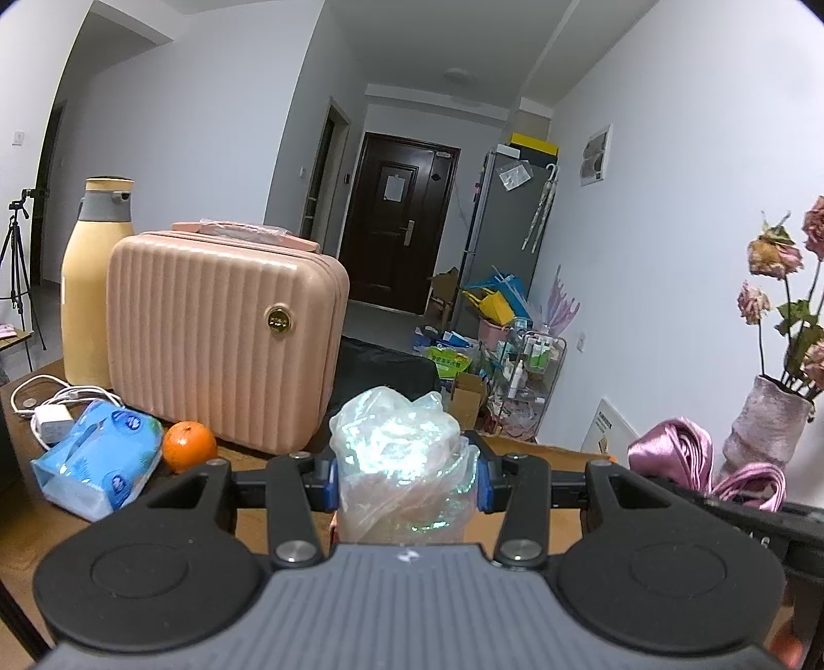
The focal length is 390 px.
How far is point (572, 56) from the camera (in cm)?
198.2
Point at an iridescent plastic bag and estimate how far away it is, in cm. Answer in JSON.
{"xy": [407, 466], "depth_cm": 11.0}
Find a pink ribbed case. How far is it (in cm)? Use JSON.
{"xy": [195, 350], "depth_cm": 38.4}
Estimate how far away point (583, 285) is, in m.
1.875
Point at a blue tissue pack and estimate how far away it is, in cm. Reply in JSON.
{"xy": [92, 473], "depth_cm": 23.8}
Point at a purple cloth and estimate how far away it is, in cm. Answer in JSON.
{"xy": [676, 450], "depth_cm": 17.2}
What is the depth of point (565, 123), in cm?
254.7
